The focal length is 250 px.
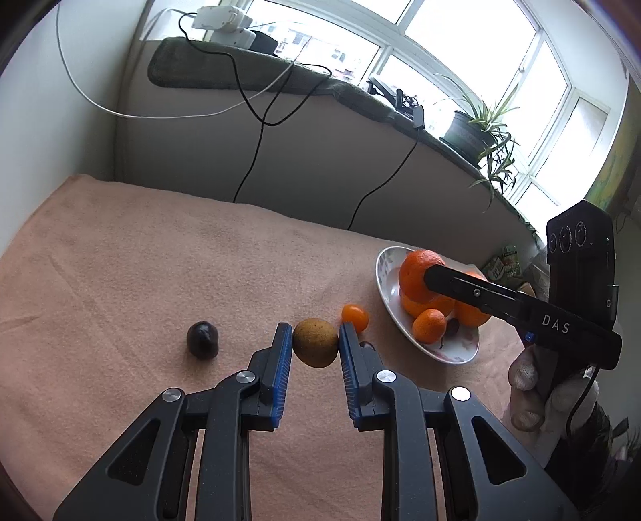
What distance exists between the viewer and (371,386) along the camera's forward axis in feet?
0.248

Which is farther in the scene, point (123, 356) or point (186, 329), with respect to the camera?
point (186, 329)

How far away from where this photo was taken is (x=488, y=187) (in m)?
0.532

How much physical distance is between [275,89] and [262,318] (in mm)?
334

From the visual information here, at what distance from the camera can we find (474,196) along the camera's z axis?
550 mm

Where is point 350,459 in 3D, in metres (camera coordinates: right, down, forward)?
(0.026, 0.141, 0.139)

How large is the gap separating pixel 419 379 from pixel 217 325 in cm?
20.2

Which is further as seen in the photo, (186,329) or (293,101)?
(293,101)

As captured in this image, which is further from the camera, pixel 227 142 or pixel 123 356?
pixel 227 142

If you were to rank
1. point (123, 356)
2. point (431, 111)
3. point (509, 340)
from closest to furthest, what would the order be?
1. point (123, 356)
2. point (509, 340)
3. point (431, 111)

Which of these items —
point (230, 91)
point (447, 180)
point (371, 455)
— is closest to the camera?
point (371, 455)

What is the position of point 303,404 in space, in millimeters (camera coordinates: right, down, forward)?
(-9, 103, 162)

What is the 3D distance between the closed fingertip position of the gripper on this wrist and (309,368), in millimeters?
74

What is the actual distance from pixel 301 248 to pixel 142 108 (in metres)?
0.361

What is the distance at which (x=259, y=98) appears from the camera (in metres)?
0.310

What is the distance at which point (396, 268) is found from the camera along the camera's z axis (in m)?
0.311

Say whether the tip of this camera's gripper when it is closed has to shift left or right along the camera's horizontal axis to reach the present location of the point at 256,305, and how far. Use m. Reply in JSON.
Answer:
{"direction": "left", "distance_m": 0.052}

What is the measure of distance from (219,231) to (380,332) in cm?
20.3

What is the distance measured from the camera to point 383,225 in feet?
1.824

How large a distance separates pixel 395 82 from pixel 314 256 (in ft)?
3.912

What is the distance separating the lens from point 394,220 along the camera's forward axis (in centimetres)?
55.3

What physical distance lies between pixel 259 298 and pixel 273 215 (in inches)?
5.21

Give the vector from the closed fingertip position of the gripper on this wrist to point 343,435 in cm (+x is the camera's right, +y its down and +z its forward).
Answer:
(2.1, 9.2, 2.3)

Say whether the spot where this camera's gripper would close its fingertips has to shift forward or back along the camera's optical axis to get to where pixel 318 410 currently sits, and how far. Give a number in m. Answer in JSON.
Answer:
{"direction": "forward", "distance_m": 0.033}

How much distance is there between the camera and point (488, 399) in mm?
228

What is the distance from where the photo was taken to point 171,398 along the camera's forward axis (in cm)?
6.2

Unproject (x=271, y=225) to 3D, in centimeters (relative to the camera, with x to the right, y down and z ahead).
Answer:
(-5.4, -5.0, 29.1)
